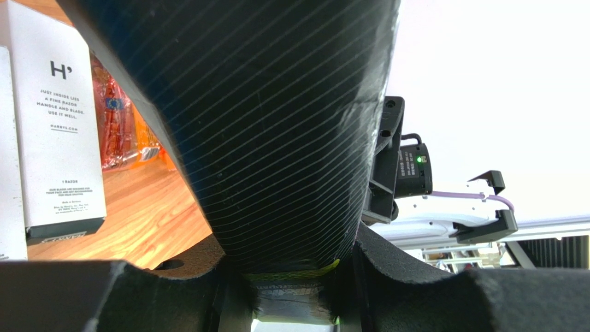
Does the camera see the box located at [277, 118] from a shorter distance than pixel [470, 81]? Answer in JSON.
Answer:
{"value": true}
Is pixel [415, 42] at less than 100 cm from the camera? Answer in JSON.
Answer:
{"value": true}
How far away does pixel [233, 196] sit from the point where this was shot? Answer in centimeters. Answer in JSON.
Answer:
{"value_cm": 6.9}
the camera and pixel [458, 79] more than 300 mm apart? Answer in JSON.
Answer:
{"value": true}
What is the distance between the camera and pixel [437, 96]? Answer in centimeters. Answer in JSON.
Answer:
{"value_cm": 70.9}
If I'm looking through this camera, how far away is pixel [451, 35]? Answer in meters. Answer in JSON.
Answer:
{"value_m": 0.657}
